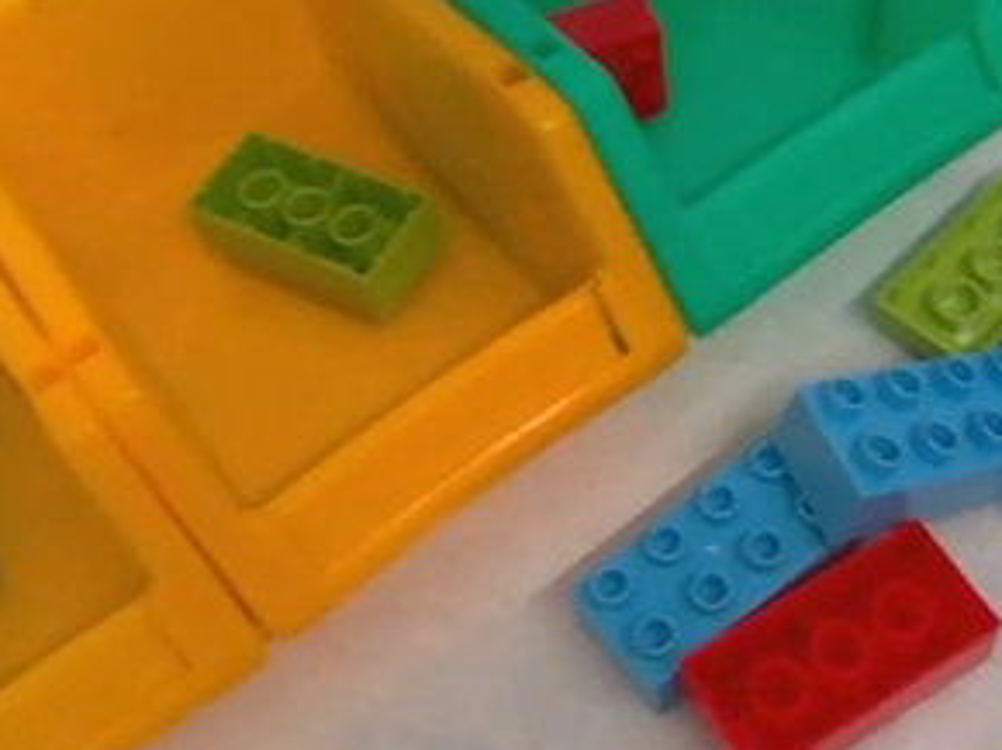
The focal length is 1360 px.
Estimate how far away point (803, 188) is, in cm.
33.6
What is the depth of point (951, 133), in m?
0.350
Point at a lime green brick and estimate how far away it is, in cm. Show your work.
Position in the image: (305, 219)
Endpoints: (209, 179), (426, 270)
Size in pixels = √((426 − 209)² + (270 − 179)²) = 235 px
Physical size ≈ 6.7 cm
Depth = focal length × physical size ÷ size in pixels = 1360 × 6.7 ÷ 235 = 38.8 cm
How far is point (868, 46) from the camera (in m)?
0.395
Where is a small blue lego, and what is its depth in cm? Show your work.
Position in the image: (920, 440)
Endpoints: (906, 364), (942, 512)
Size in pixels = √((942 − 906)² + (512 − 364)²) = 152 px
Physical size ≈ 3.5 cm
Depth = focal length × physical size ÷ size in pixels = 1360 × 3.5 ÷ 152 = 31.3 cm
